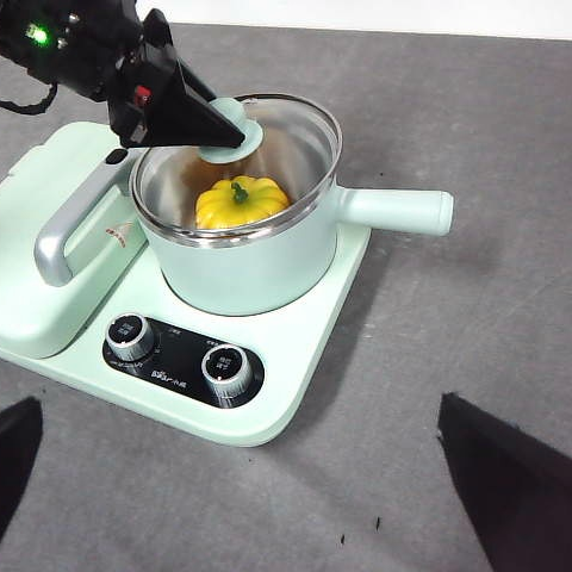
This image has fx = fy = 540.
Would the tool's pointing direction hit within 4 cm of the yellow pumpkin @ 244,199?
Yep.
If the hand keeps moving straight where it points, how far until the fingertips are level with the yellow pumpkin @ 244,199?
318 mm or so.
